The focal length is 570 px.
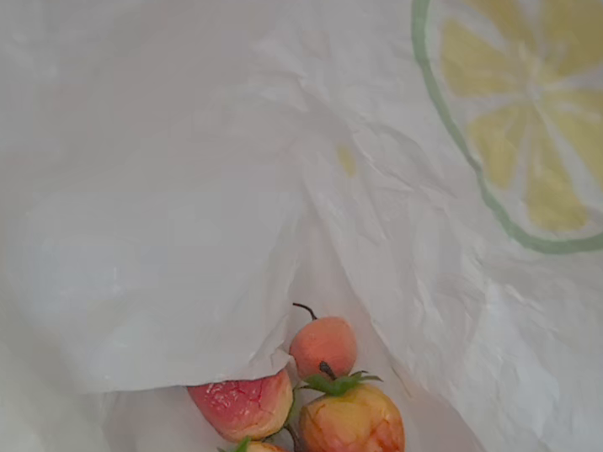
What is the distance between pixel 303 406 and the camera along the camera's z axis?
320 mm

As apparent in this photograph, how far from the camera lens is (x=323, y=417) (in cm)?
30.3

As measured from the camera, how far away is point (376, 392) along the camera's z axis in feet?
1.053

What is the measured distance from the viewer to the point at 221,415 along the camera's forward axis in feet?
0.966

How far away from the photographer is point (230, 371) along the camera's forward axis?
0.318 m
